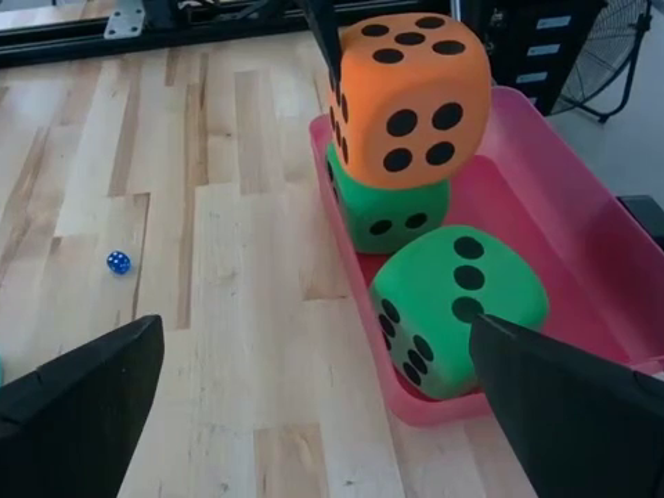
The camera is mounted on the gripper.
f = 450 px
Would taping a card over the left half of the image leave the green die at column 455, row 277 mostly uncovered?
Answer:
yes
Where should a highlight box go to cover the green die at column 455, row 277, left or right?
Answer:
right
